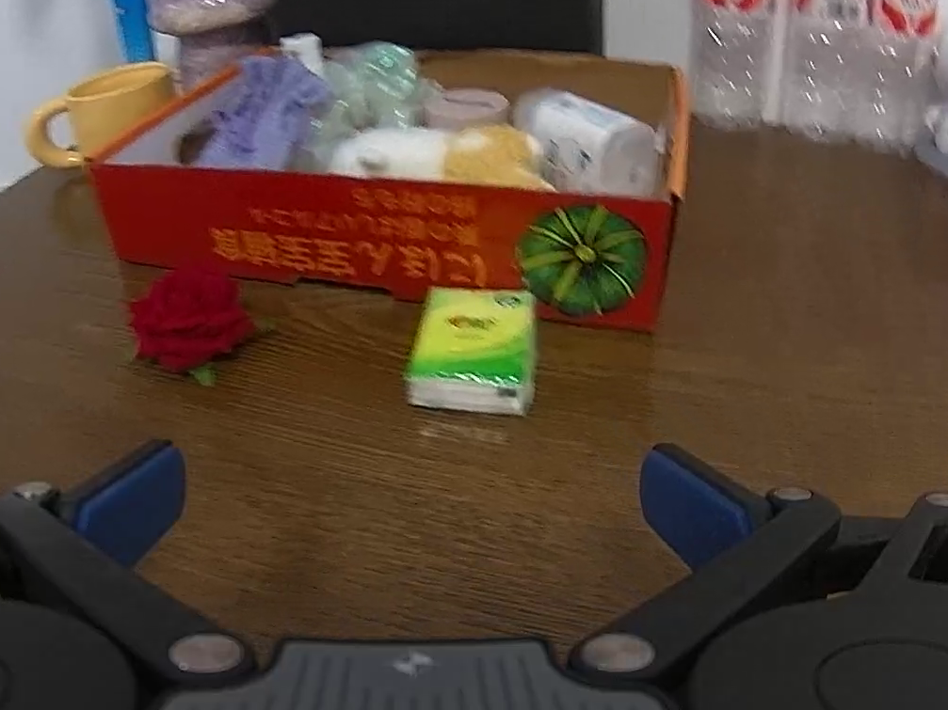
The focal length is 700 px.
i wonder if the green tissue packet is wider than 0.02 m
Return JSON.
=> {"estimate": true}
